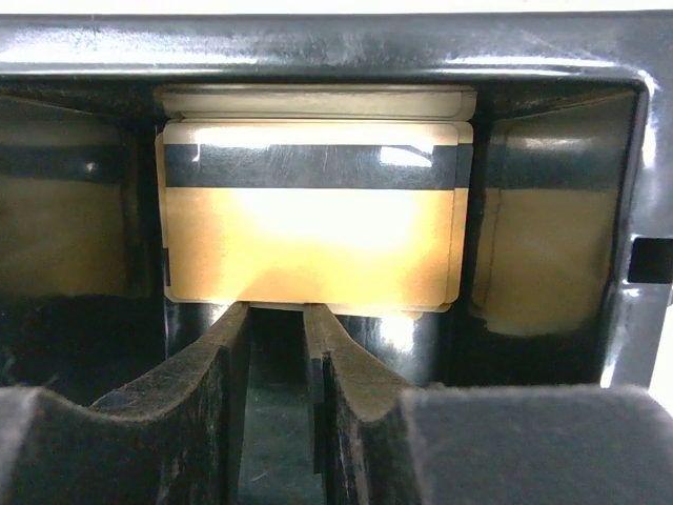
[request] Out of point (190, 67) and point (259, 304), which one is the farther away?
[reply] Point (259, 304).
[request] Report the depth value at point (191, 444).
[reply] 63 mm.
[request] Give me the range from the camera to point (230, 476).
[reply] 100 mm.
